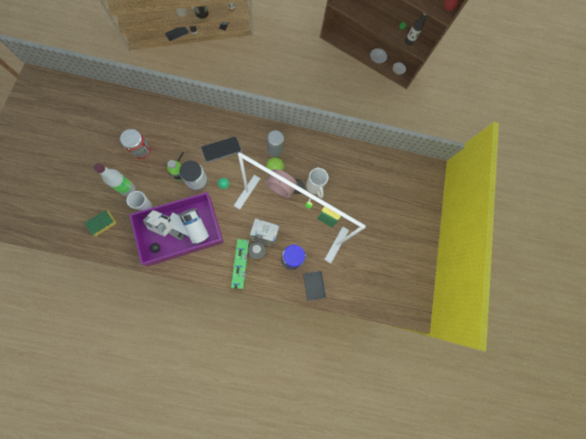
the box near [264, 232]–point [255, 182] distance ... 0.28 m
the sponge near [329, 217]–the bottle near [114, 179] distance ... 0.78 m
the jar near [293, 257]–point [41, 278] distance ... 1.63 m
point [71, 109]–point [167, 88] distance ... 0.42 m
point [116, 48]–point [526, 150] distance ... 3.01 m
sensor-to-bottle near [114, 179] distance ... 1.13 m
